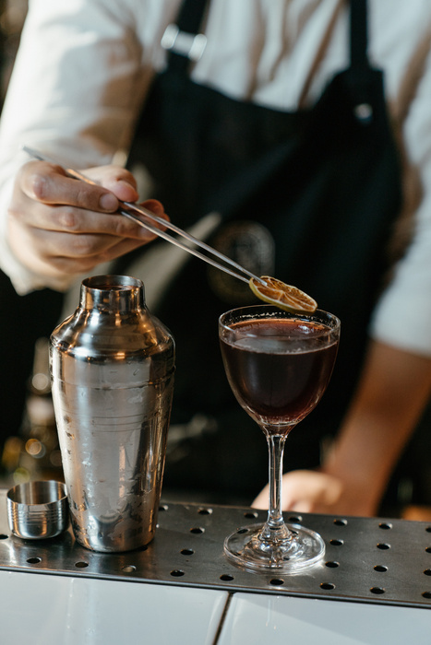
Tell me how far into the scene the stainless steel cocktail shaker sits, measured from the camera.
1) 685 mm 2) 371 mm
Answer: 1) 685 mm
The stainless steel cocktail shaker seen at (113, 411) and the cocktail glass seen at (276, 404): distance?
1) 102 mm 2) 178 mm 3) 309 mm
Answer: 1) 102 mm
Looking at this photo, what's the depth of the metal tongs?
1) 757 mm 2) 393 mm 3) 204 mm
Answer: 1) 757 mm
